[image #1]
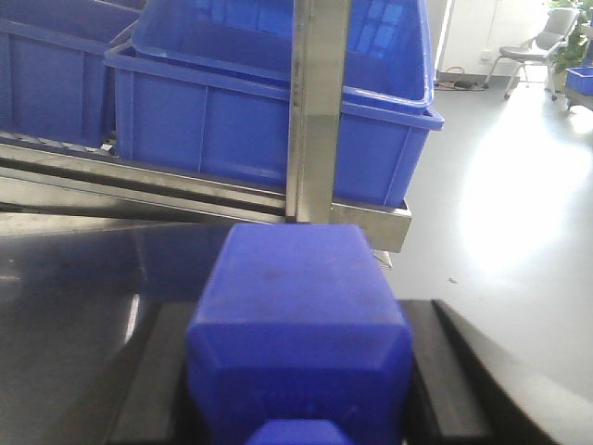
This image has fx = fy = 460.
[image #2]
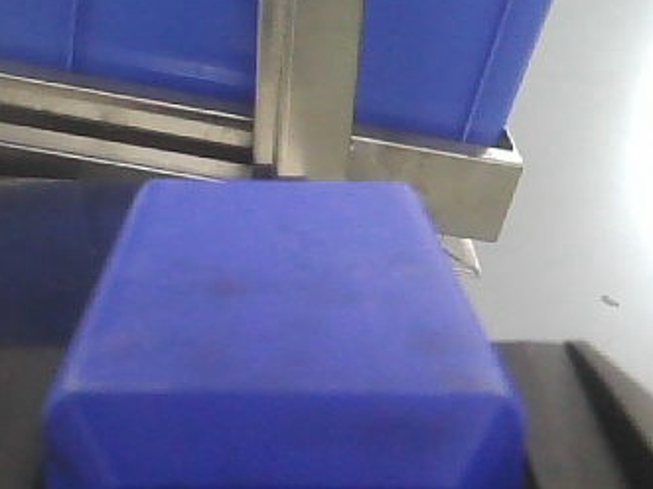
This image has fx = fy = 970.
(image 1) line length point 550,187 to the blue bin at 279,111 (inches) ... 89
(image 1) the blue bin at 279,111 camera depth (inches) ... 25
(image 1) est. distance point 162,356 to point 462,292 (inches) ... 68
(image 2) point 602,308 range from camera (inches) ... 69
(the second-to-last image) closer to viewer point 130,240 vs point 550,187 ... point 130,240
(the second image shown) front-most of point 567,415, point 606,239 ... point 567,415
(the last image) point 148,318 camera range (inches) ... 4
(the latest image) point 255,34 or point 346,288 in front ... point 346,288
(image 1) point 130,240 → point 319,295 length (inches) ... 21
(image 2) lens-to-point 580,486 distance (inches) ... 4
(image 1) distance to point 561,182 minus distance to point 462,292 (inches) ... 33
